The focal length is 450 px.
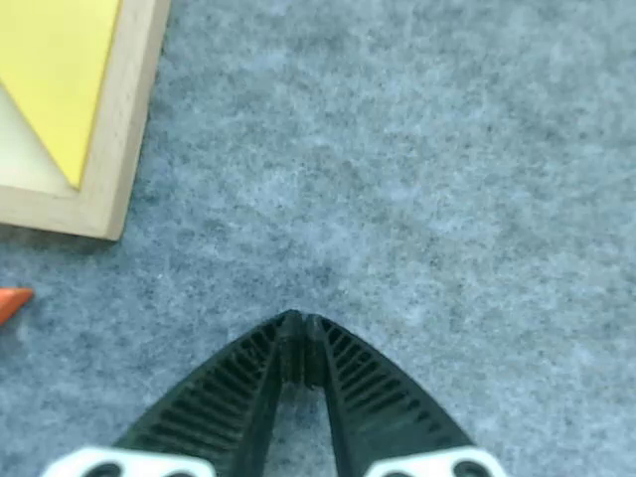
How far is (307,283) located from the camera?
121mm

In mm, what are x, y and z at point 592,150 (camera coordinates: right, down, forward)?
(73, -24, 124)

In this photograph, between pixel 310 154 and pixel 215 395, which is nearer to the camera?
pixel 215 395

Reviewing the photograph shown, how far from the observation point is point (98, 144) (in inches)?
4.57

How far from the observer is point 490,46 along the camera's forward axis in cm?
12.7

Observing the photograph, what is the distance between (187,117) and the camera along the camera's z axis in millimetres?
125

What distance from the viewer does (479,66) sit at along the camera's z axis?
0.127 metres

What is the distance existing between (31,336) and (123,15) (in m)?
0.089

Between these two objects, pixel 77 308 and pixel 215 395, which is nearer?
pixel 215 395

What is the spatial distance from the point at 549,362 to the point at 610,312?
2.1cm

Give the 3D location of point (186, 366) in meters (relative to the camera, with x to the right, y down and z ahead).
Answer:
(-0.038, 0.034, 0.119)

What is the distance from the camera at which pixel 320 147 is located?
12.4cm

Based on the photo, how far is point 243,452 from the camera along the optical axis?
81mm

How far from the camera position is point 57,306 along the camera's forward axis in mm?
120

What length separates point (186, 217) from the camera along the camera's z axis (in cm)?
12.3

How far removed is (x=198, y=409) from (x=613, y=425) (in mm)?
106

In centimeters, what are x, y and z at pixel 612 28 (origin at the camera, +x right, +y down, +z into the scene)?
(8.1, -6.0, 12.7)

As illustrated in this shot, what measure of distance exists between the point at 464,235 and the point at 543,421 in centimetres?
5.3

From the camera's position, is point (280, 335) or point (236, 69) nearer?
point (280, 335)

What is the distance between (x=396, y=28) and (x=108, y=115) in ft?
0.269

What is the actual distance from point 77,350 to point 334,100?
97 millimetres
